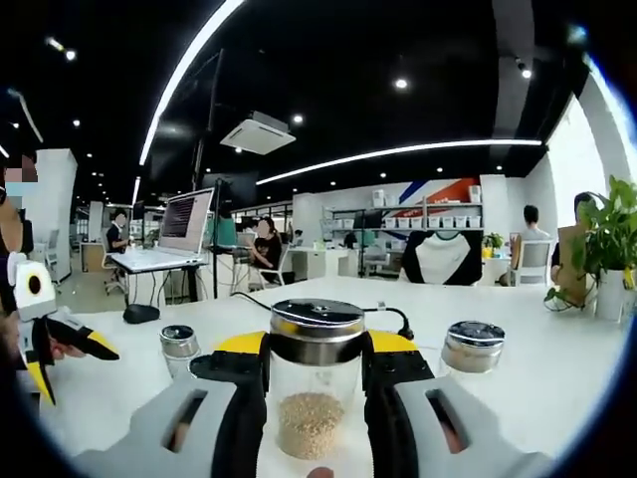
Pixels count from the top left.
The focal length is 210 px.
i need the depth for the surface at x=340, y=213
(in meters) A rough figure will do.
5.7 m
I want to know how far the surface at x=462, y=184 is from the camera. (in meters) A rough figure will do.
4.0 m
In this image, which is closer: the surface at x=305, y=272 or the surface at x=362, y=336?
The surface at x=362, y=336
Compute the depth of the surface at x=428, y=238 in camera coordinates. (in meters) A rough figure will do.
1.0 m
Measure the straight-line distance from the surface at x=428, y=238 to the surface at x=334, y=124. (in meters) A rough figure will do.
3.0 m
